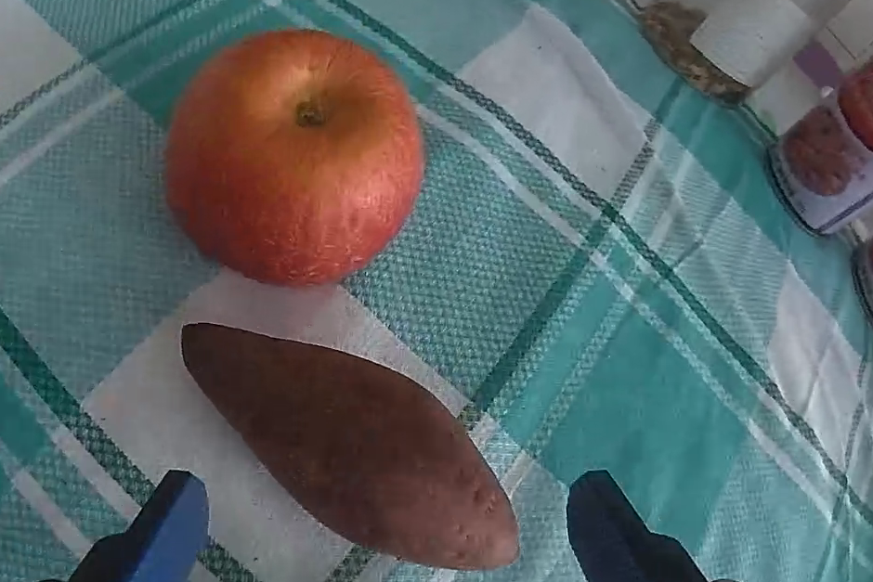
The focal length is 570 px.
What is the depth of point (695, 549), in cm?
16.5
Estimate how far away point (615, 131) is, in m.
0.221
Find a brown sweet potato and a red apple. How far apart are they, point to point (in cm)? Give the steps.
Brown sweet potato: pixel (358, 441), depth ≈ 11.6 cm
Red apple: pixel (295, 143), depth ≈ 11.7 cm
Gap in the image plane ≈ 6.4 cm
Depth gap = 11.7 - 11.6 = 0.1 cm
Straight-line distance = √(gap in the image plane² + depth gap²) = √(6.4² + 0.1²) = 6.4 cm
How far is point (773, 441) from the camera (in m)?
0.191
